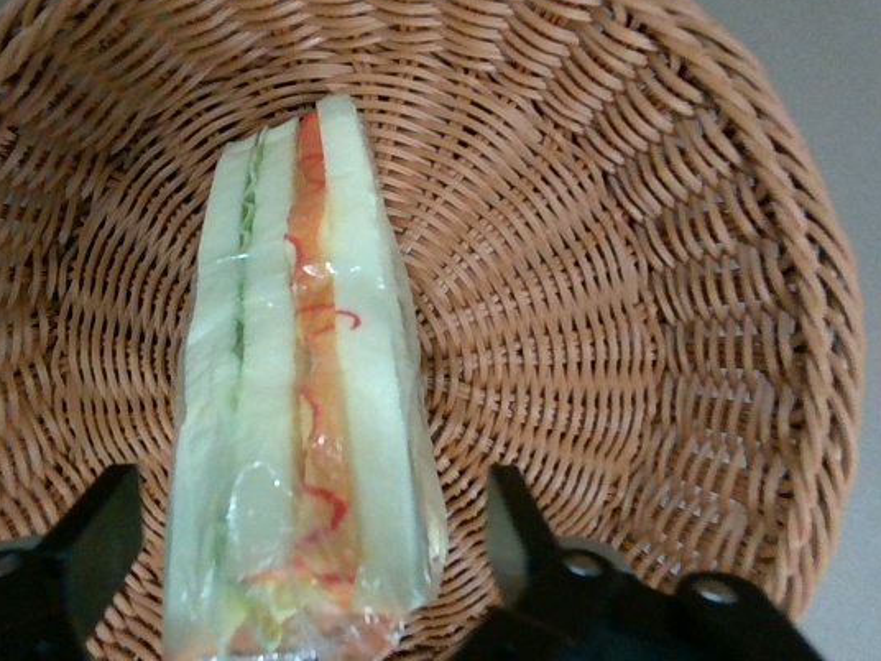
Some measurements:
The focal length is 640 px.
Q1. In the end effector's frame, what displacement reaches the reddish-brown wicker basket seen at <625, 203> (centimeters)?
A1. right by 10.0, up by 6.7, forward by 6.2

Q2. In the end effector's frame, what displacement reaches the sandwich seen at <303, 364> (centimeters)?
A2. left by 0.2, up by 3.7, back by 2.0

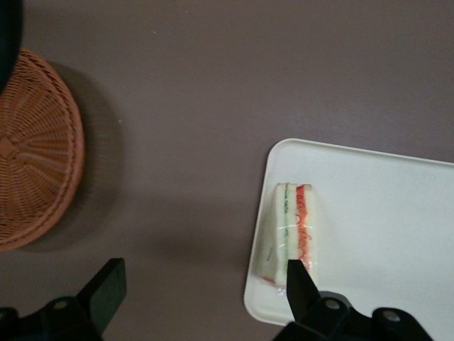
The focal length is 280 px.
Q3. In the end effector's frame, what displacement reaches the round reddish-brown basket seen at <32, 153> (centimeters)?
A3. left by 28.1, up by 4.1, forward by 26.0

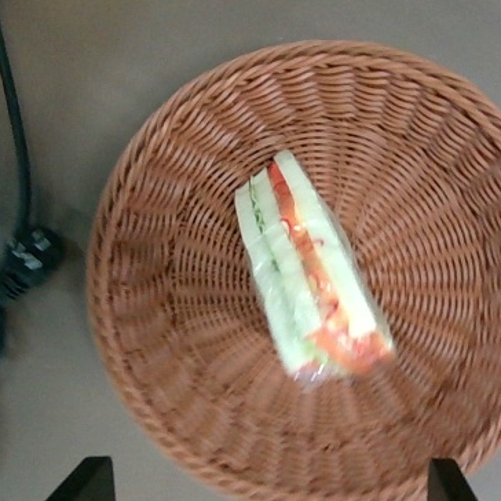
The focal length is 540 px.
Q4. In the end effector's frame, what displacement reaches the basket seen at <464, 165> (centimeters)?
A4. right by 10.8, up by 10.4, forward by 19.5

